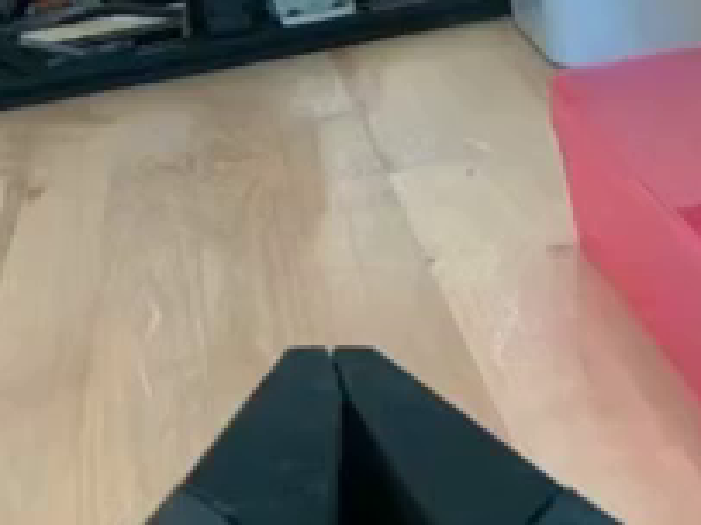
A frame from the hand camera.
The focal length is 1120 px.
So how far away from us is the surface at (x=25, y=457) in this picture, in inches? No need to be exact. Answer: Close to 15 inches.
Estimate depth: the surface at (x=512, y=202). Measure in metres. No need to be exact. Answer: 0.49 metres, roughly.
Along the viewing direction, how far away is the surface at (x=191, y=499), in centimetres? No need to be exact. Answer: Roughly 7 centimetres from the viewpoint.
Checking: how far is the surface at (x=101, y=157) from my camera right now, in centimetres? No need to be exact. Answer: The surface at (x=101, y=157) sits about 60 centimetres away.
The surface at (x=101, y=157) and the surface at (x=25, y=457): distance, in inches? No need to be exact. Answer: Looks like 10 inches.
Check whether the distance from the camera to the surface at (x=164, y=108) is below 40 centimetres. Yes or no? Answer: No
